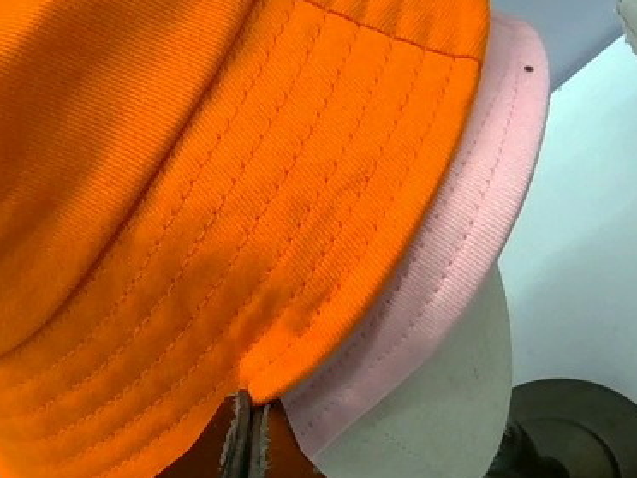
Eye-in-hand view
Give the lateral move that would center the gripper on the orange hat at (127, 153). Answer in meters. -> left: 0.025m
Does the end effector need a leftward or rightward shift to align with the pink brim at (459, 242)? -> right
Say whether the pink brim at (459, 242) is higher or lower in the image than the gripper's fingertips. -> higher
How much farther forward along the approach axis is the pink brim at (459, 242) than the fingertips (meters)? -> roughly 0.014m
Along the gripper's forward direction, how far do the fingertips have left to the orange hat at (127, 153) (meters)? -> roughly 0.026m
